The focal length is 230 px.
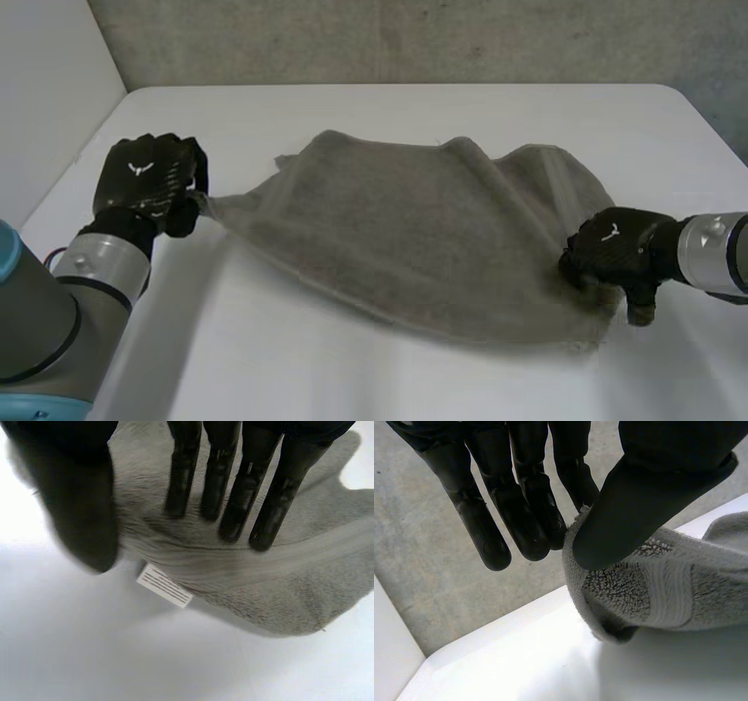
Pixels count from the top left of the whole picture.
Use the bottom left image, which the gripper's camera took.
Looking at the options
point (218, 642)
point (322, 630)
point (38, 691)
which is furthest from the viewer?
point (322, 630)

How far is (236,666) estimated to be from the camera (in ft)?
0.639

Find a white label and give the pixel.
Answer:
(165, 585)

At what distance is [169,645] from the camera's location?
177 millimetres

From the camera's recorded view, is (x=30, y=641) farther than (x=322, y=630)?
No

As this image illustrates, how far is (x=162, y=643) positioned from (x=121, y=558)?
7.2 cm

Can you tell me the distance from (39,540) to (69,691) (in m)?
0.106

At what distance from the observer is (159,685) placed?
6.60 inches

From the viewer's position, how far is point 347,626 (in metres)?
0.252

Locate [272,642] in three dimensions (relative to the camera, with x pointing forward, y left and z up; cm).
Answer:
(21.4, -8.2, -7.9)

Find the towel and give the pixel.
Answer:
(280, 579)

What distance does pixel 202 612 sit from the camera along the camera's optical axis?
19.4cm

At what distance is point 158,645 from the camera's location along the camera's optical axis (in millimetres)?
174

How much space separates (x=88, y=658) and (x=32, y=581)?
2.61 inches

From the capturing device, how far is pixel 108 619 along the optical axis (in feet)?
0.546

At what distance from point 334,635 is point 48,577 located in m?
0.279

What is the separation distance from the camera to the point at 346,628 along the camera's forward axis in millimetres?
252

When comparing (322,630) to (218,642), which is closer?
(218,642)

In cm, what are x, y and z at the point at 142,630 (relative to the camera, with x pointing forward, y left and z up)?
(17.2, 3.2, -5.3)
